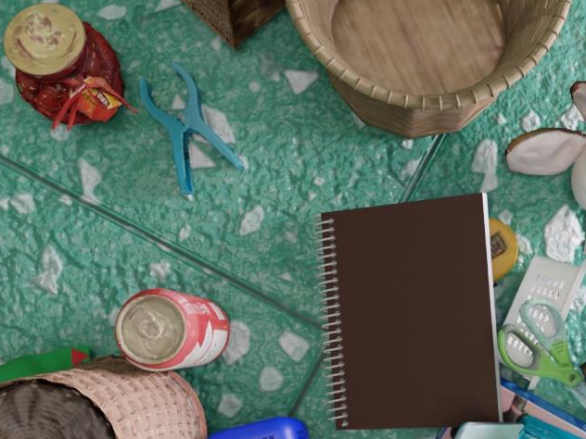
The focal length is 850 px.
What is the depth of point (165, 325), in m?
0.710
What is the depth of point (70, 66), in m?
0.725
